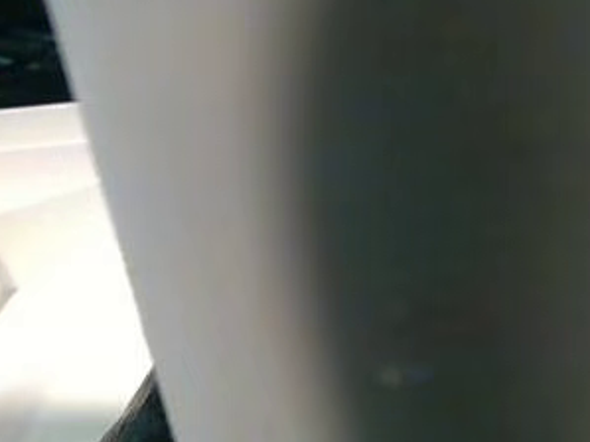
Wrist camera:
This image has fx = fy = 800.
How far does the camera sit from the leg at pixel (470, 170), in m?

Close to 0.046 m.

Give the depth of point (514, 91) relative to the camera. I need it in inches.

Depth: 1.7 in.

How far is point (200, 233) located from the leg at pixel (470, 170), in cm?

About 1.9 cm, straight-line.

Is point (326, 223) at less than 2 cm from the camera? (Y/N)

N

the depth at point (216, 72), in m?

Somewhere near 0.049 m.

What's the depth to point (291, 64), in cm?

Roughly 4.7 cm.

